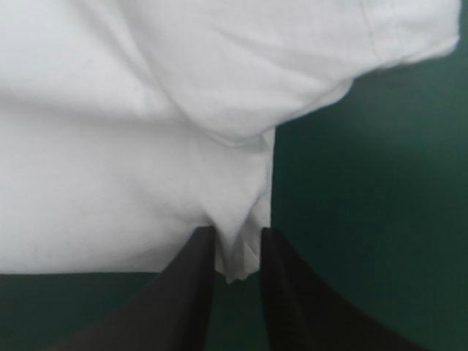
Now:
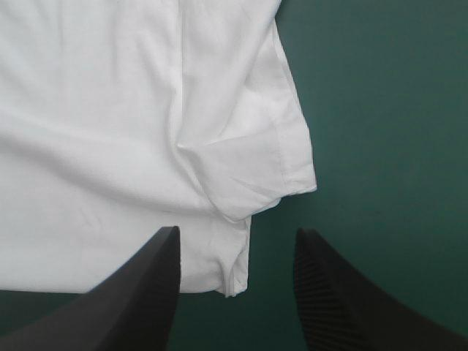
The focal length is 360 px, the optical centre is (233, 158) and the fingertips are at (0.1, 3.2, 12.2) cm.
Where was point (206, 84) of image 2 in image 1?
out of view
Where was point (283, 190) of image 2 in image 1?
[364, 55]
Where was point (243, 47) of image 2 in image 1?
out of view
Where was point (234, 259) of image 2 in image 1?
[243, 216]
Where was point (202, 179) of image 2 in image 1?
[143, 39]
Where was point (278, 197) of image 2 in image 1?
[349, 78]
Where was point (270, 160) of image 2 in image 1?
out of view
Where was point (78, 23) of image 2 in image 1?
out of view
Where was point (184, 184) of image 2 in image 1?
[110, 61]
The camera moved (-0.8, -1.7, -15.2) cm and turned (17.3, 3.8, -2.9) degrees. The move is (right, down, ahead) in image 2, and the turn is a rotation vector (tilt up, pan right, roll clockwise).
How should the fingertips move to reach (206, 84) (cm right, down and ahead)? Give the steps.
Same point in image 1: out of view, so can't triangulate
Estimated depth ≈ 26.1 cm
Right of the camera = (x - centre x) * depth / focal length = (206 - 233) * 26.1 / 360 = -2.0 cm
Down from the camera = (y - centre y) * depth / focal length = (84 - 158) * 26.1 / 360 = -5.4 cm
From the fingertips = (right, down, depth) - fingertips = (-2.0, -5.4, 26.1) - (0.1, 3.2, 12.2) = (-2.1, -8.6, 13.9) cm
Would closing now pinch that exact spot? no
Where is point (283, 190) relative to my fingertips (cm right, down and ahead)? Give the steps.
Same point in image 1: (364, 55)
Lens distortion: small
With the camera's turn undone = (364, 55) rotated by (-17.3, -3.8, 2.9) degrees = (335, 173)
Shift in x = 335 - 283 = 52 px
Pixels from centre = 335 - 233 = 102 px
Depth = (focal length * move right - pixels from centre * move ahead) / shift = (360 * (-0.8) - 102 * (-15.2)) / 52 = (-288 - (-1550.4)) / 52 = 1262.4 / 52 = 24.3 cm
Right of the camera = (x - centre x) * depth / focal length = (283 - 233) * 24.3 / 360 = 3.4 cm
Down from the camera = (y - centre y) * depth / focal length = (190 - 158) * 24.3 / 360 = 2.2 cm
From the fingertips = (right, down, depth) - fingertips = (3.4, 2.2, 24.3) - (0.1, 3.2, 12.2) = (3.3, -1.0, 12.1) cm
Would closing now pinch that exact spot? no
